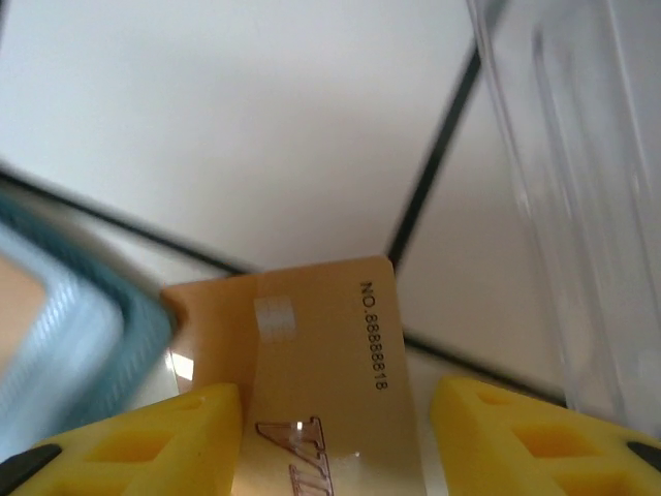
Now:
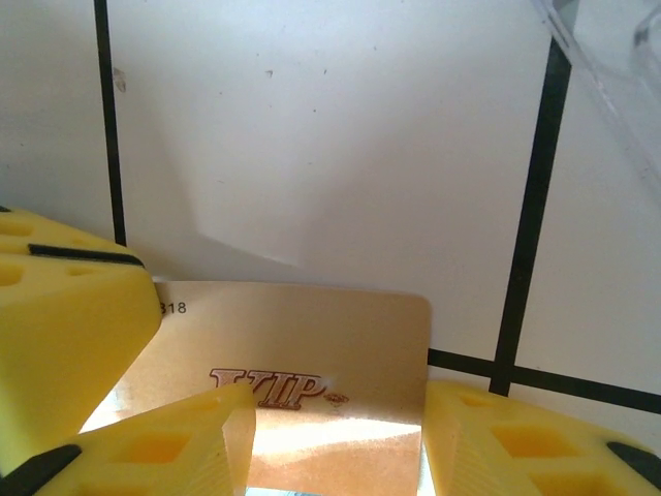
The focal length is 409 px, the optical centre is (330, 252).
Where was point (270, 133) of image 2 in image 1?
[195, 24]
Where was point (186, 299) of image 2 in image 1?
moved
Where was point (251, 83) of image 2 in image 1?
out of view
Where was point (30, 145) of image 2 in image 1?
out of view
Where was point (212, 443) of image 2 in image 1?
on the gripper
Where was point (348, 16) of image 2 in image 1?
out of view
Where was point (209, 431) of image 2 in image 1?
on the gripper
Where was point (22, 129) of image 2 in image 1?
out of view
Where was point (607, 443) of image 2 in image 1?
on the gripper
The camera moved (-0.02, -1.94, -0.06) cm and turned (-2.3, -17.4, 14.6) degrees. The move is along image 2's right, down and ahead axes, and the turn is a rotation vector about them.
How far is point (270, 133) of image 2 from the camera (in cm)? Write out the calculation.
Same point in image 1: (195, 24)
Lens distortion: small
Without the rotation = (195, 24) rotated by (2.3, 17.4, -14.6) degrees = (270, 44)
Disparity in y = 44 - 133 = -89 px
Pixels from centre = 44 - 252 = -208 px
Depth = (focal length · move down - pixels from centre · move ahead) / disparity = (409 · (-1.94) - (-208) · (-0.06)) / (-89) = (-793.46 - 12.48) / (-89) = -805.94 / (-89) = 9.1 cm
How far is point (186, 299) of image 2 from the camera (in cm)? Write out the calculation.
Same point in image 1: it moved, so can't triangulate
Depth ≈ 10.5 cm
